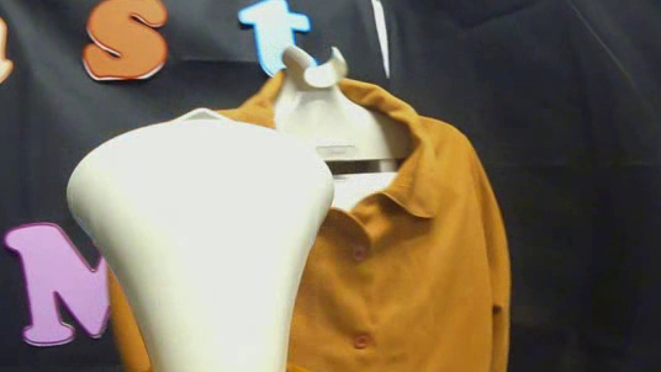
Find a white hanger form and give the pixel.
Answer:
[326, 109]

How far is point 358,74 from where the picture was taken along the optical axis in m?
1.196

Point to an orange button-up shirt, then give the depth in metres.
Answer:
(413, 276), 0.400 metres

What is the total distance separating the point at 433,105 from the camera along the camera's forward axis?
113.9 cm

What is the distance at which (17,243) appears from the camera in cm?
64.9

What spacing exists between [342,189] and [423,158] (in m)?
0.091

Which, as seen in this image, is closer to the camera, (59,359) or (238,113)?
(238,113)

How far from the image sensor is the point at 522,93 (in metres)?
0.852

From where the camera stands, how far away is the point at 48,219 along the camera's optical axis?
0.698 m

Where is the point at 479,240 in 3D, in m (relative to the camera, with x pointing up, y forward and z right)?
(-0.069, 0.439, 0.173)

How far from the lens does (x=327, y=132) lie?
0.393m

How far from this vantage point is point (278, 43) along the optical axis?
103.6 centimetres

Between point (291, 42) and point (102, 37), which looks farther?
point (291, 42)

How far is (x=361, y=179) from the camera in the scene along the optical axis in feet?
1.297

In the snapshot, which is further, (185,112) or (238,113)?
(185,112)

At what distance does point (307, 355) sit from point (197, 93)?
777 millimetres

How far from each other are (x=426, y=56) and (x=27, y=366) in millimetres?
1406

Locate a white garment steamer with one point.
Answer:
(207, 251)

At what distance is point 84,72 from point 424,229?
0.822m

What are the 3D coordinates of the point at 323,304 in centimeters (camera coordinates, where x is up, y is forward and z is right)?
(-12.4, 35.6, -0.2)
